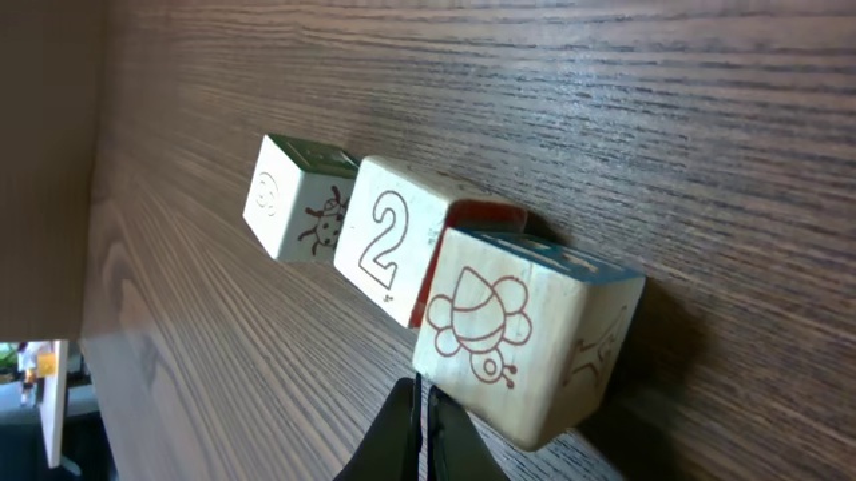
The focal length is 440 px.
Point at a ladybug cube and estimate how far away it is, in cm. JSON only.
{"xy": [297, 201], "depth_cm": 12.4}
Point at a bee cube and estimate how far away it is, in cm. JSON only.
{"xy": [515, 328], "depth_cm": 7.1}
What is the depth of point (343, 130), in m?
0.158
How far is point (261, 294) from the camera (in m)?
0.201
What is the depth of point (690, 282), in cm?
8.0
